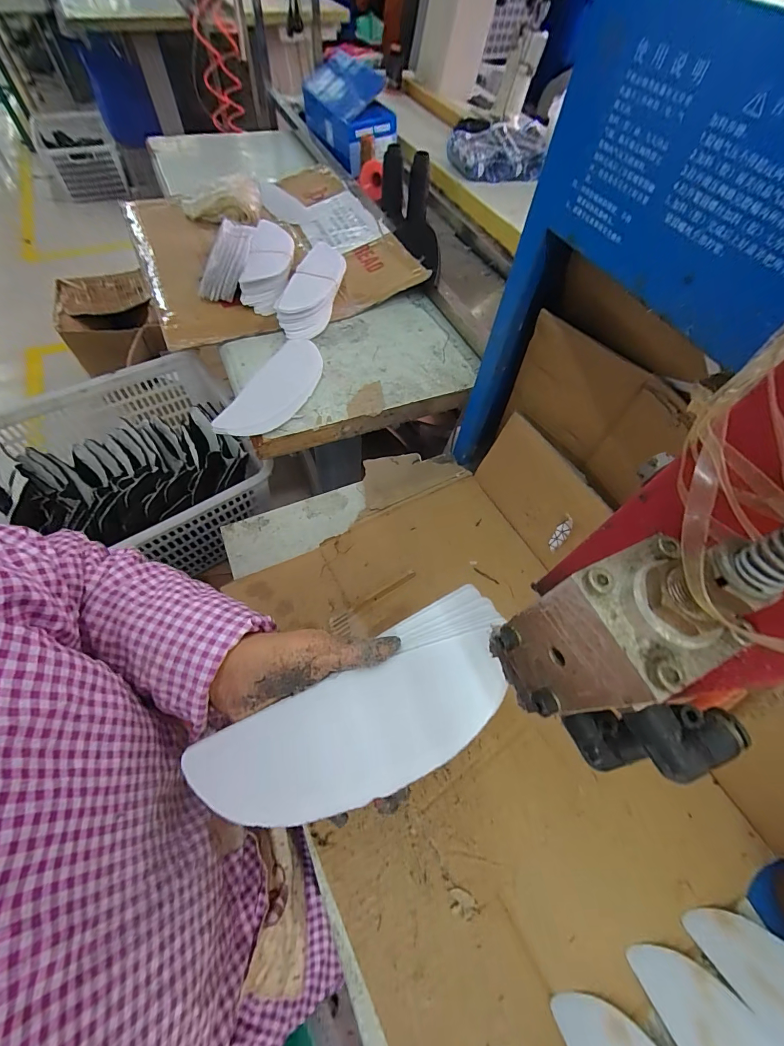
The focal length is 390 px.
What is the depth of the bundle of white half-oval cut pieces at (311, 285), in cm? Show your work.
Edges: (334, 248), (288, 338)
Actual size ≈ 18.0 cm
Size in pixels = √((334 - 288)² + (338 - 248)²) = 101 px
Depth = focal length × actual size / size in pixels = 390 × 18.0 / 101 = 69.5 cm
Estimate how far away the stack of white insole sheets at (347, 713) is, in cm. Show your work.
Edges: (198, 797), (503, 618)
Actual size ≈ 23.0 cm
Size in pixels = √((503 - 198)² + (797 - 618)²) = 354 px
Depth = focal length × actual size / size in pixels = 390 × 23.0 / 354 = 25.3 cm
